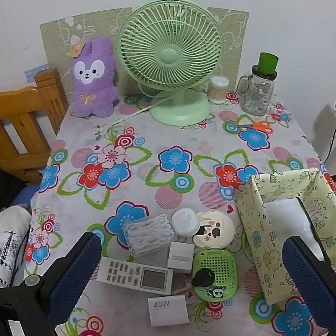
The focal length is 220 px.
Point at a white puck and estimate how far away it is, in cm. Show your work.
Location: (185, 222)
Endpoints: (180, 209), (189, 237)
Apparent size = √((189 − 180)² + (237 − 209)²) = 29 px
True size ≈ 5.3 cm
Distance = focal length × true size / apparent size = 220 × 5.3 / 29 = 40.2 cm
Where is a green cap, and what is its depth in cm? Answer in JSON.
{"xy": [268, 64], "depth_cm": 50.3}
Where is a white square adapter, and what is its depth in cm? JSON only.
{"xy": [180, 257], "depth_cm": 33.1}
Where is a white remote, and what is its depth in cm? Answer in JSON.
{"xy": [135, 274], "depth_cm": 31.1}
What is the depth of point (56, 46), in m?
0.468
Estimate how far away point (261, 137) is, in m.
0.564
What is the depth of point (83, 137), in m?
0.524
